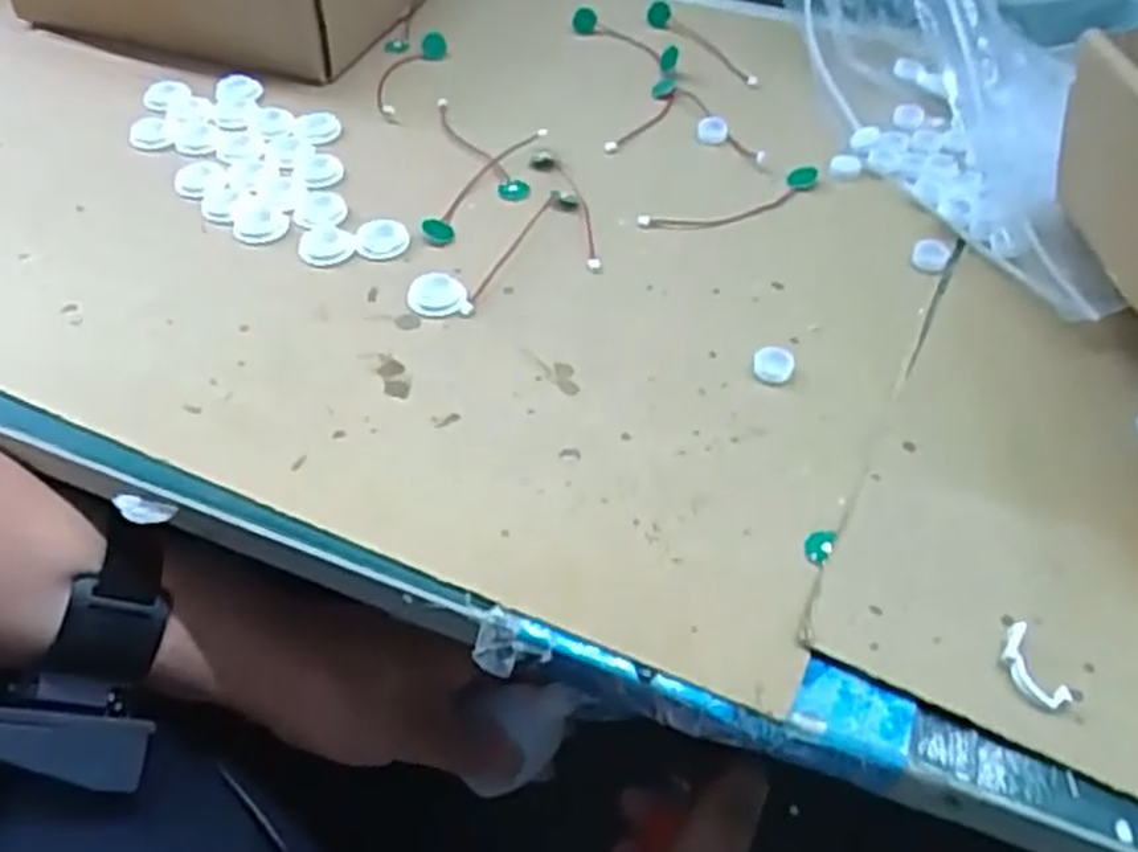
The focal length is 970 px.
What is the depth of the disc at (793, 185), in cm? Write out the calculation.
Opposite edges: (639, 228), (818, 173)
Actual size ~ 8.4 cm
Size in pixels = sqrt((818 - 639)**2 + (228 - 173)**2) = 187 px
Depth = focal length * actual size / size in pixels = 970 * 8.4 / 187 = 43.6 cm
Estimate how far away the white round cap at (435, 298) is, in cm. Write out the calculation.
Opposite edges: (406, 295), (468, 295)
Actual size ~ 2.5 cm
Size in pixels = 468 - 406 = 62 px
Depth = focal length * actual size / size in pixels = 970 * 2.5 / 62 = 39.1 cm
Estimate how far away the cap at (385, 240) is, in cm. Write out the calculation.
Opposite edges: (355, 239), (410, 239)
Actual size ~ 2.4 cm
Size in pixels = 410 - 355 = 55 px
Depth = focal length * actual size / size in pixels = 970 * 2.4 / 55 = 42.3 cm
